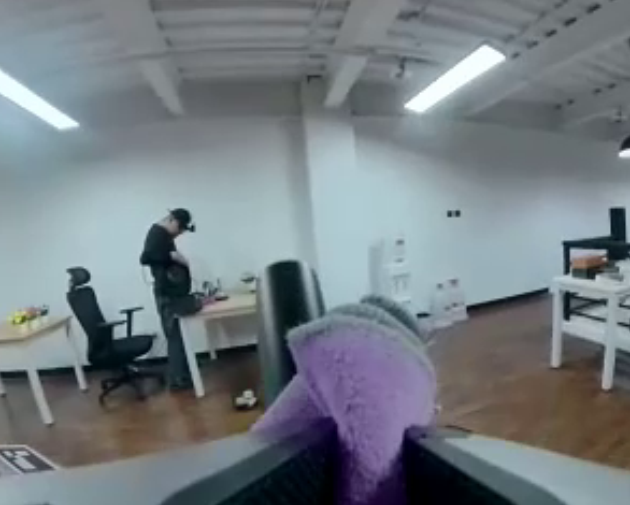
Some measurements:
### depth from camera for the spot at (583,82)
I need it in meters. Tell me briefly.
Roughly 2.89 meters from the viewpoint.

### What's the distance to the spot at (613,63) from the camera position? I need it in meters. Tell me briefly.
The depth is 2.32 meters.

### The spot at (474,149) is how far from the camera? I need it in meters. Tell me briefly.
Roughly 3.76 meters from the viewpoint.

### Can you tell how far the spot at (375,153) is from the camera? I need it in meters. Tell me briefly.
I'd estimate 3.56 meters.

